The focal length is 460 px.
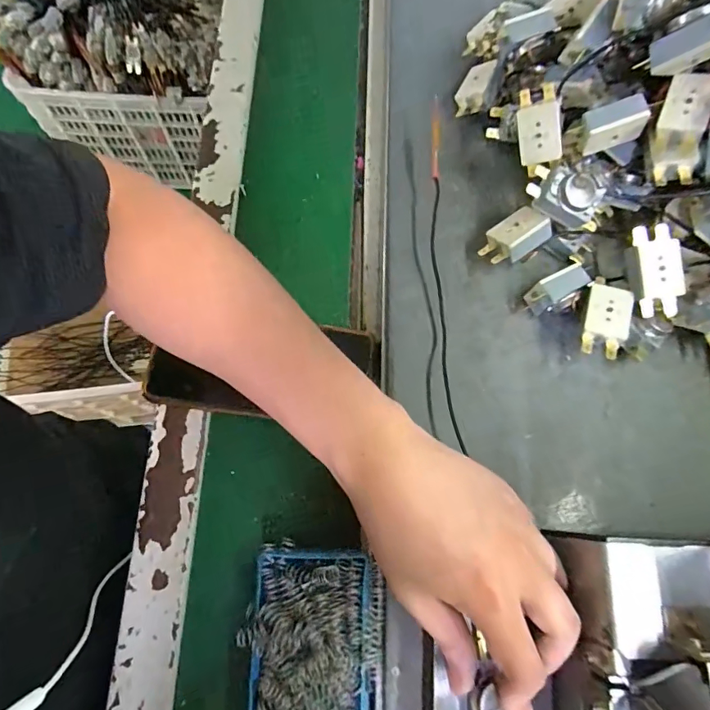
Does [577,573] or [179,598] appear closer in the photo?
[577,573]

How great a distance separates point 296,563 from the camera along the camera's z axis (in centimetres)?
29.2

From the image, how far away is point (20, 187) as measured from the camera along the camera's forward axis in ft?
0.696

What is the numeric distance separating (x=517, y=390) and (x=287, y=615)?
0.212 meters

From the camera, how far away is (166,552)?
1.021 feet

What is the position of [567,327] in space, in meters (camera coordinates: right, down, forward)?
(0.159, -0.020, 0.343)

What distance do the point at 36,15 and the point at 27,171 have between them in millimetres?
918

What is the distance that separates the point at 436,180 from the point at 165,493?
305 millimetres

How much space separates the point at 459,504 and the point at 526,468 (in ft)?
0.342

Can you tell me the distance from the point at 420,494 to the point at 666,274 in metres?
0.228

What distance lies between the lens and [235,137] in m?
0.417

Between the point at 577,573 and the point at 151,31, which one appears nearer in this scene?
the point at 577,573

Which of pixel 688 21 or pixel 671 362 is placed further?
pixel 671 362

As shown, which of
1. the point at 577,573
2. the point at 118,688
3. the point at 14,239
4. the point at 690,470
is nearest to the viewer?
the point at 14,239

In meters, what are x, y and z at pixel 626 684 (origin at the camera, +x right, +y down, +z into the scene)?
(0.122, 0.149, 0.207)

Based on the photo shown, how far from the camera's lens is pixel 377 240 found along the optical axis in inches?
15.45

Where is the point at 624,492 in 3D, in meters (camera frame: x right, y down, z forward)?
(0.182, 0.093, 0.310)

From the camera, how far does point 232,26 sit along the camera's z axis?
46.3 cm

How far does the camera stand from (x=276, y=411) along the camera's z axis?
25.9 cm

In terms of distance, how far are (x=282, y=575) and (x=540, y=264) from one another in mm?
293

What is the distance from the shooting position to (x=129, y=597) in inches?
11.92

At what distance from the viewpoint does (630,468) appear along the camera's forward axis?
31.7 centimetres

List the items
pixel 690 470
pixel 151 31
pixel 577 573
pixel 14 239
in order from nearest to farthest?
pixel 14 239, pixel 577 573, pixel 690 470, pixel 151 31
